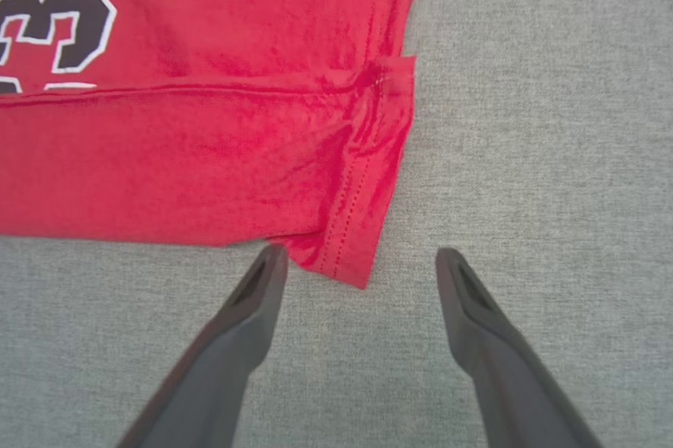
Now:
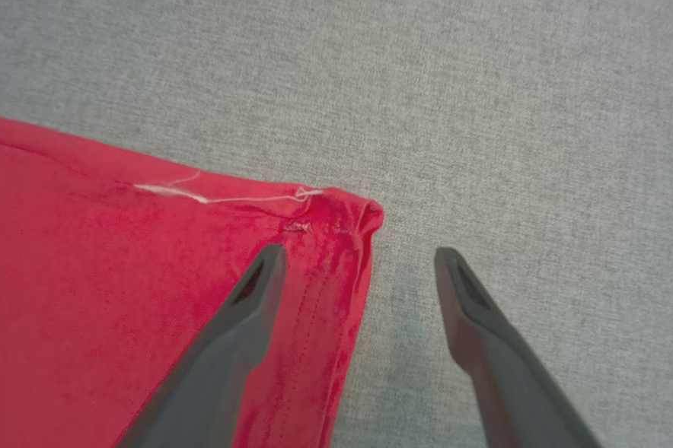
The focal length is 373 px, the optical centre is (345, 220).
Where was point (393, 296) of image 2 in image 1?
[496, 12]
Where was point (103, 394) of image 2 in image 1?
[278, 120]
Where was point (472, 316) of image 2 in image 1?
on the gripper
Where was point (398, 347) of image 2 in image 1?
[510, 49]
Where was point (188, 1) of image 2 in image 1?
out of view
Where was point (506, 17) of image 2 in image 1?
out of view
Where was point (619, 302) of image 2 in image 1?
out of view
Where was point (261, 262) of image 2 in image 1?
on the gripper
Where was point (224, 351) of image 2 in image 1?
on the gripper
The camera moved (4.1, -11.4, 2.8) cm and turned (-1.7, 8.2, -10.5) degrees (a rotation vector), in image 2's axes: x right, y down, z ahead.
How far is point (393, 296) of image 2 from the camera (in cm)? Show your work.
Same point in image 1: (496, 12)
Lens distortion: small
Corrected for the turn = (496, 12) rotated by (1.7, -8.2, 10.5) degrees = (473, 34)
Parallax in y = 34 − 296 = -262 px
Pixels from centre = 34 − 220 = -186 px
Depth = (focal length × move down − pixels from centre × move ahead) / parallax = (373 × (-11.4) − (-186) × 2.8) / (-262) = (-4252.2 − (-520.8)) / (-262) = -3731.4 / (-262) = 14.2 cm
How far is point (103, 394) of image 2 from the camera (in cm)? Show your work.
Same point in image 1: (278, 120)
Lens distortion: small
Corrected for the turn = (278, 120) rotated by (1.7, -8.2, 10.5) degrees = (242, 88)
Parallax in y = 88 − 394 = -306 px
Pixels from centre = 88 − 220 = -132 px
Depth = (focal length × move down − pixels from centre × move ahead) / parallax = (373 × (-11.4) − (-132) × 2.8) / (-306) = (-4252.2 − (-369.6)) / (-306) = -3882.6 / (-306) = 12.7 cm
